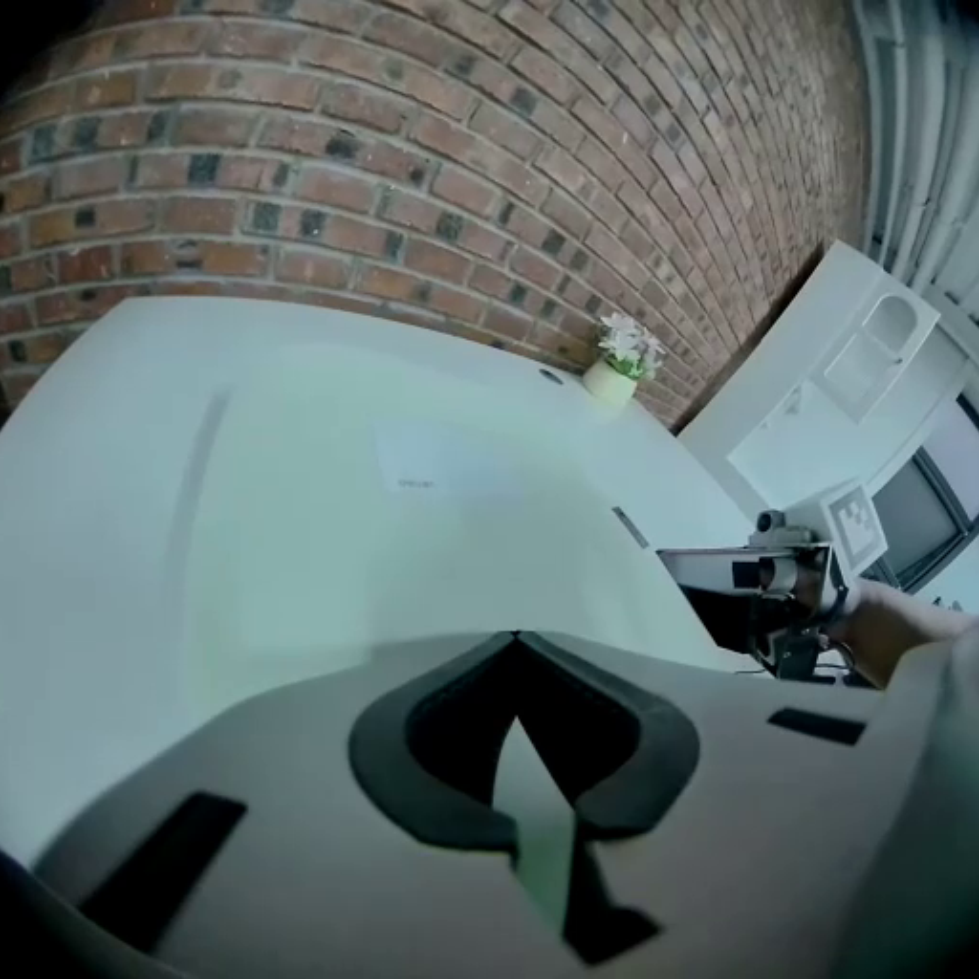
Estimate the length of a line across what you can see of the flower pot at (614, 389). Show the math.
Physical size ≈ 12.0 cm
Edge pixels: (588, 371), (630, 398)
Apparent size = sqrt((630 - 588)^2 + (398 - 371)^2) = 50 px
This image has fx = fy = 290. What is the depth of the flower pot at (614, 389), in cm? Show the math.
Distance from the camera = focal length * physical size / apparent size = 290 * 12.0 / 50 = 69.6 cm
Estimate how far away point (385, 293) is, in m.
0.39
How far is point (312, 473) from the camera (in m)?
0.17
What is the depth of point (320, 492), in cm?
16.8
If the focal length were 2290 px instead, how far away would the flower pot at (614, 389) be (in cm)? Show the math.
Distance from the camera = focal length * physical size / apparent size = 2290 * 12.0 / 50 = 549.6 cm
